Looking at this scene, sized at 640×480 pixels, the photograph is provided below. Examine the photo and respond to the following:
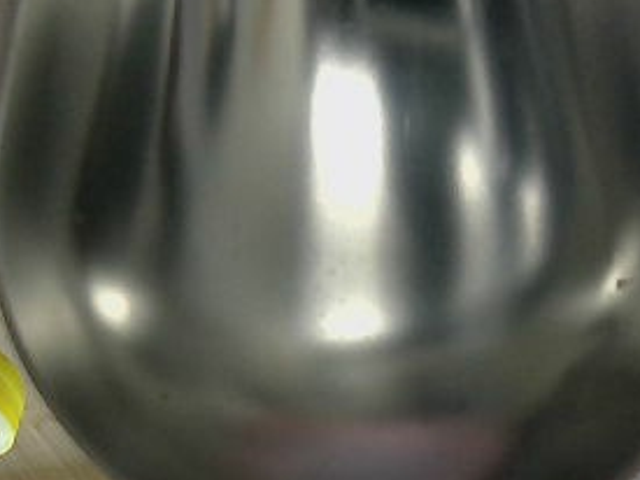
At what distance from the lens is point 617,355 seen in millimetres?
128

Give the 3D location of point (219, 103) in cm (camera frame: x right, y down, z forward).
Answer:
(-1.1, -1.4, 11.5)

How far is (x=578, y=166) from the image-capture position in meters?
0.126

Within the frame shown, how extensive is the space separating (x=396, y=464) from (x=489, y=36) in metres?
0.048

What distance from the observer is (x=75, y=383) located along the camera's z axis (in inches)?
5.01

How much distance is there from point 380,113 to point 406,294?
0.020 m

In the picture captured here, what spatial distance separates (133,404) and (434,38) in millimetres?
53

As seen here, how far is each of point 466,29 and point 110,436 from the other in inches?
2.45

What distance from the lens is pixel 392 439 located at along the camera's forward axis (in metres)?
0.120

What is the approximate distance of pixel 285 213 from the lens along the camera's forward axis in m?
0.117

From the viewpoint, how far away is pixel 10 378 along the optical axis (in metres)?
0.425

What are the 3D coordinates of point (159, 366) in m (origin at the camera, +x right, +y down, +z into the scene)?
(-0.018, 0.014, 0.121)

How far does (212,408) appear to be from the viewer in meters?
0.121

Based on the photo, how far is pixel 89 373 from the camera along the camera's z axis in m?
0.125

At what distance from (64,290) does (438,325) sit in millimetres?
43

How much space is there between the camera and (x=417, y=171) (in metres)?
0.118

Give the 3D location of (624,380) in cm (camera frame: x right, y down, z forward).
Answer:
(3.6, 1.7, 12.8)
